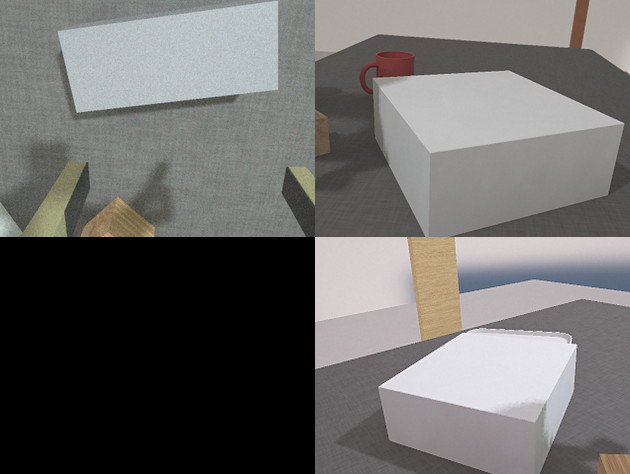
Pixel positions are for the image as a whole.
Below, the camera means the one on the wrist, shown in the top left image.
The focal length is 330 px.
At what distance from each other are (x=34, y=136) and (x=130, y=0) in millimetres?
158

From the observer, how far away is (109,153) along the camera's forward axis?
322mm

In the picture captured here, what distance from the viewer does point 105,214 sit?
32.5 centimetres

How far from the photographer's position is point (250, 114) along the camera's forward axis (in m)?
0.301

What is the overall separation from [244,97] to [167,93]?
9.3 cm

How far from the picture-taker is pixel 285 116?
300 millimetres

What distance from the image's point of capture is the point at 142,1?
27.1 cm

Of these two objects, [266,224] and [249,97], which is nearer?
[249,97]

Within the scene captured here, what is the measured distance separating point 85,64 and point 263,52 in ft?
0.399

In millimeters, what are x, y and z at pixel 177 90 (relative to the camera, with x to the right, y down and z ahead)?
(14, -20, 233)

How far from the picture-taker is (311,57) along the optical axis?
280 mm

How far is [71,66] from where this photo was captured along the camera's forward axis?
0.757ft

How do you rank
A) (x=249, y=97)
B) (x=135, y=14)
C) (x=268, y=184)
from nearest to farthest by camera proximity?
(x=135, y=14) → (x=249, y=97) → (x=268, y=184)

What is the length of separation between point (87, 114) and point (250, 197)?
0.181 metres

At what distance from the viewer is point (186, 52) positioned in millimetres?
223

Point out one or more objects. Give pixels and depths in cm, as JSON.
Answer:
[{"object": "block", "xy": [173, 55], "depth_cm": 22.5}]

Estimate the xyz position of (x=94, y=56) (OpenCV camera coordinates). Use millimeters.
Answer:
(-43, -43, 227)
